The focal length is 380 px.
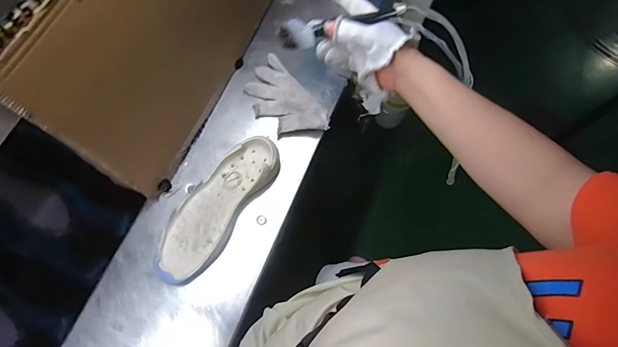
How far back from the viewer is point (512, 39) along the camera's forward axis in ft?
6.734

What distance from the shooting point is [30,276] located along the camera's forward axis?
2.142 feet

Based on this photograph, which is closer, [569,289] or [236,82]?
[569,289]

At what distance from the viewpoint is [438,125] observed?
438 mm

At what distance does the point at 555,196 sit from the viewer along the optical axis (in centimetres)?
35.8

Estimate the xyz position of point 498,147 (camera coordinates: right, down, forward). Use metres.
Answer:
(0.194, -0.027, 0.387)

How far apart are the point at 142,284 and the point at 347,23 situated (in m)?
0.512

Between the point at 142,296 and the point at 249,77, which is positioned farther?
the point at 249,77

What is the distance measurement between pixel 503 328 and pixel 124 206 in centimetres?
66.0

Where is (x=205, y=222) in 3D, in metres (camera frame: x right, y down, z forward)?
(-0.177, 0.085, 0.652)

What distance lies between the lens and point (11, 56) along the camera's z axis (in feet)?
1.035

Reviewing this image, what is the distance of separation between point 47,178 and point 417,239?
126.4 cm

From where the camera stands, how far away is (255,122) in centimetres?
73.9

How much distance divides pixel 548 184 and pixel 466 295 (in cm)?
19.9

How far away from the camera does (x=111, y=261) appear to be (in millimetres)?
641

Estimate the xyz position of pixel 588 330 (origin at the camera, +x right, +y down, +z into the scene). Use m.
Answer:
(0.136, 0.077, 0.185)

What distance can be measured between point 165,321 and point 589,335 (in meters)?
0.583

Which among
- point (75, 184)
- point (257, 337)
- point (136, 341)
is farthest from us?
point (75, 184)

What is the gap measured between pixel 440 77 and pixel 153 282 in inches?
21.01

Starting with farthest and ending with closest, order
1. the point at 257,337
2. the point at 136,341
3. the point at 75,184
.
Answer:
the point at 75,184
the point at 136,341
the point at 257,337

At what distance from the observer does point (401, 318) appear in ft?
0.804

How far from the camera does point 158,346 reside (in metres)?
0.596
